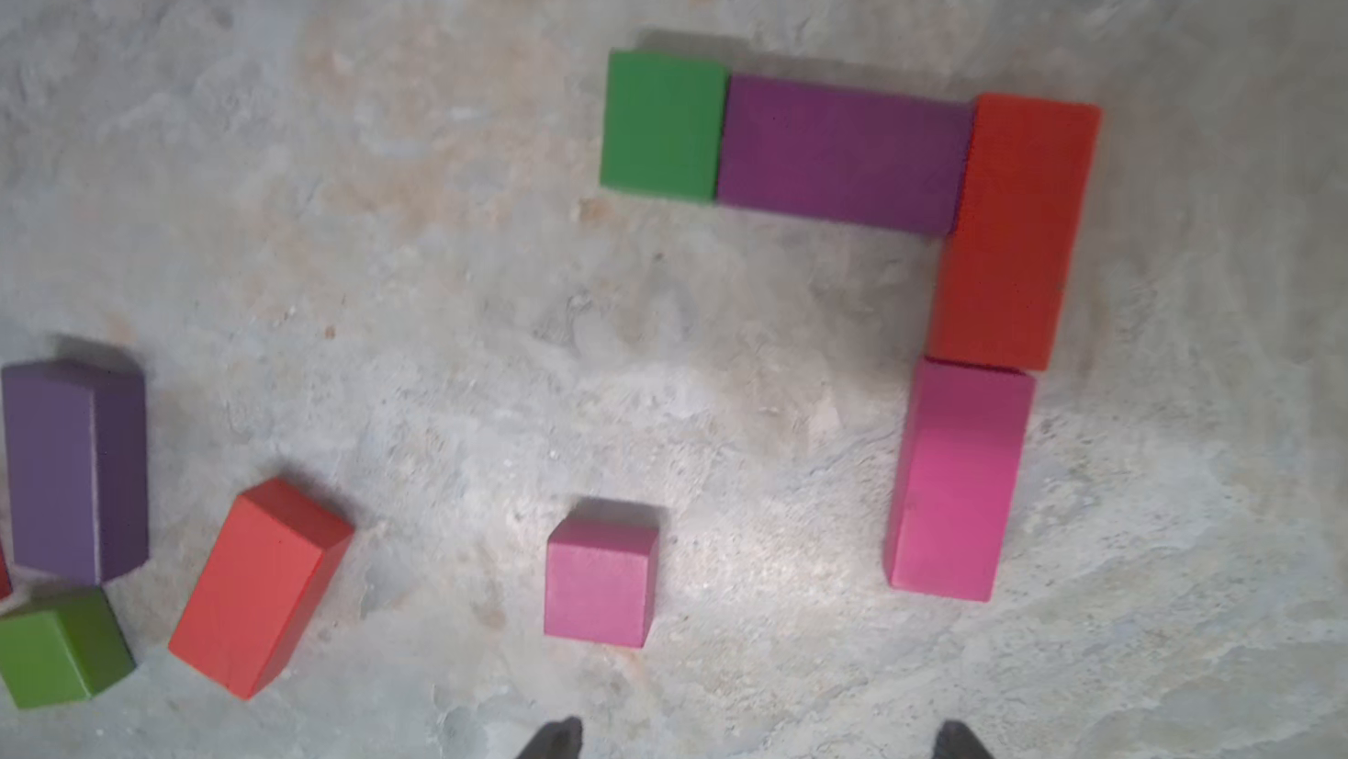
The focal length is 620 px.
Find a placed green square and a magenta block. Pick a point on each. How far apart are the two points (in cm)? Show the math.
Placed green square: pixel (663, 93), depth ~ 15.4 cm
Magenta block: pixel (970, 402), depth ~ 16.4 cm
Gap in the image plane ~ 10.8 cm
Depth gap = 16.4 - 15.4 = 1.0 cm
Straight-line distance = sqrt(gap in the image plane**2 + depth gap**2) = sqrt(10.8**2 + 1.0**2) = 10.8 cm
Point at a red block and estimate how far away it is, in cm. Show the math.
Location: (284, 540)
Edges: (211, 677), (305, 497)
Size in the image = sqrt((305 - 211)**2 + (677 - 497)**2) = 203 px
Real size ~ 6.3 cm
Depth = focal length * real size / size in the image = 620 * 6.3 / 203 = 19.2 cm
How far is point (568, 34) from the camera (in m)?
0.169
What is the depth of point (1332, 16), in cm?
15.4
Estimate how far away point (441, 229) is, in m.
0.182
